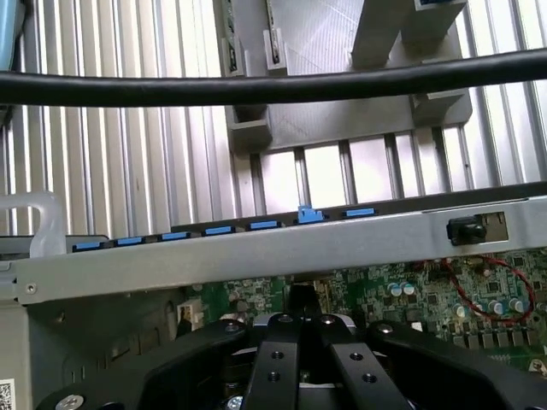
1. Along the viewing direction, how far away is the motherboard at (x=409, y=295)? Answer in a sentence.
That's 10.1 inches.
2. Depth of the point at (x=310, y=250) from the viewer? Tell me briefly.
Approximately 4.7 inches.
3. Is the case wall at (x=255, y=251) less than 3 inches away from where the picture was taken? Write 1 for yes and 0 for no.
0
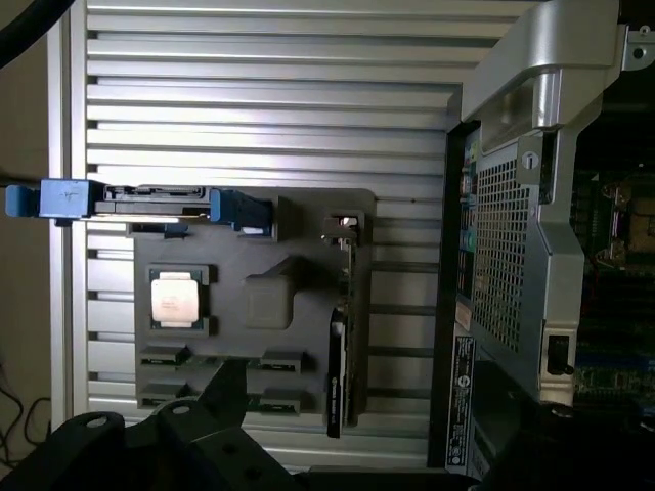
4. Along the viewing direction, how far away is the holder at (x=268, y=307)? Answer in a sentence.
That's 8.8 inches.
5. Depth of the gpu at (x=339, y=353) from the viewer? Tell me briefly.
Approximately 11.4 inches.
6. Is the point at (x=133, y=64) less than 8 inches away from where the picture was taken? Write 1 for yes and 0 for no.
0
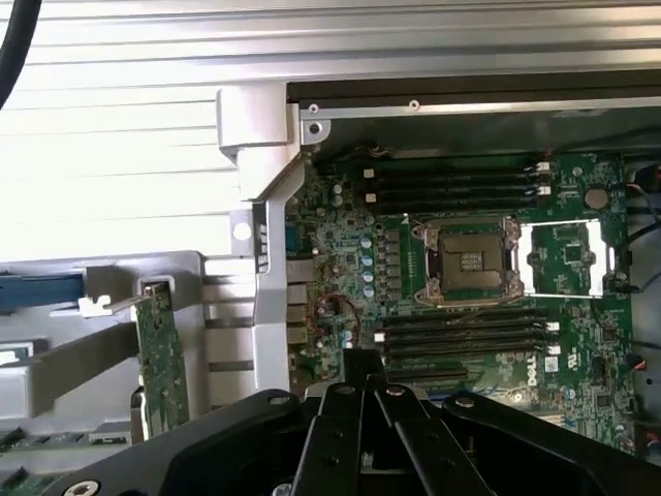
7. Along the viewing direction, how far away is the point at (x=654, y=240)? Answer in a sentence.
That's 14.4 inches.
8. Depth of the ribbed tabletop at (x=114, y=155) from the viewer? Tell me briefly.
Approximately 14.5 inches.
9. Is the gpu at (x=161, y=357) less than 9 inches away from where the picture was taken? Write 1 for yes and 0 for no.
0
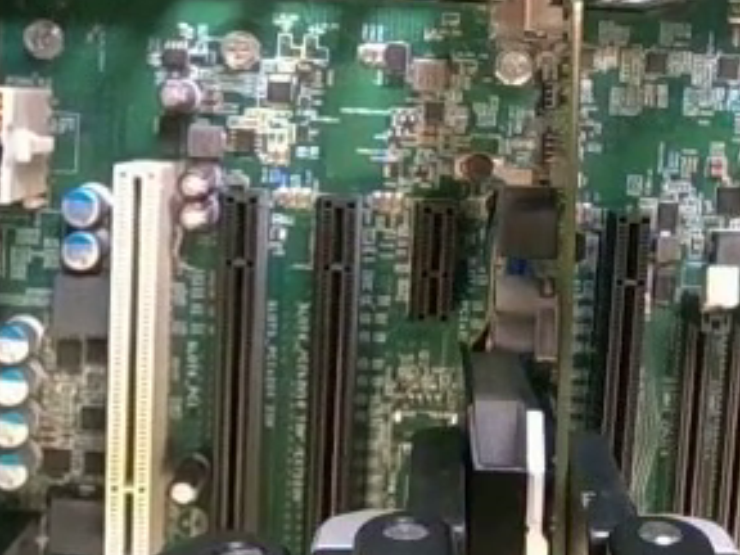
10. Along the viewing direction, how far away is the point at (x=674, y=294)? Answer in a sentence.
That's 8.6 inches.
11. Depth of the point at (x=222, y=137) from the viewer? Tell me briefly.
Approximately 8.5 inches.
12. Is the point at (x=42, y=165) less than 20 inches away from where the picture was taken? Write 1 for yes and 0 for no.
1
